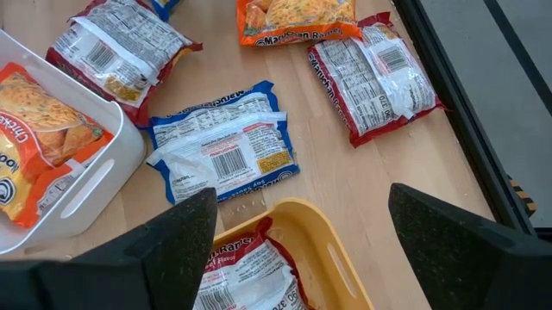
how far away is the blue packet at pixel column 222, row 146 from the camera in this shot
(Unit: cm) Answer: 27.5 centimeters
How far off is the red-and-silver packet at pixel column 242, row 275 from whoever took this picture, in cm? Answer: 23.4 centimeters
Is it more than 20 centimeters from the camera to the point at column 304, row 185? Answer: yep
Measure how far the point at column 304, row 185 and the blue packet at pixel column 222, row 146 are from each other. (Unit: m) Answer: 0.097 meters
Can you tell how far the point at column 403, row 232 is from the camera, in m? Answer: 0.095 meters
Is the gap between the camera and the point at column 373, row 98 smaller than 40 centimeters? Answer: yep
